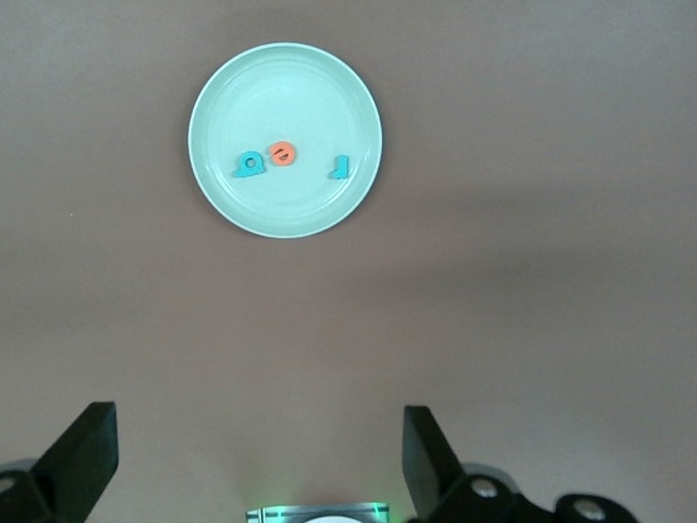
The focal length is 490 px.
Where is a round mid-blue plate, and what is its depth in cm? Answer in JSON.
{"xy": [281, 92], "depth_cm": 50.1}
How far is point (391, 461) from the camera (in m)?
0.65
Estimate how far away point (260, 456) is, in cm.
64.0
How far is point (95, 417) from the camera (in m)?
0.14
